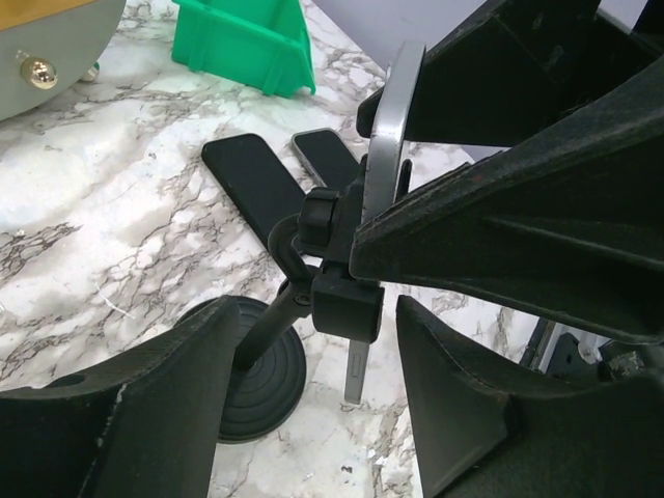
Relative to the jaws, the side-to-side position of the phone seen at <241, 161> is 91 mm left.
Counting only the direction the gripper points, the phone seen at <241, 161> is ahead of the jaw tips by 263 mm.
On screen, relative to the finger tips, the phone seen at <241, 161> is higher.
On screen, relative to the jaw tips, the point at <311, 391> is lower.
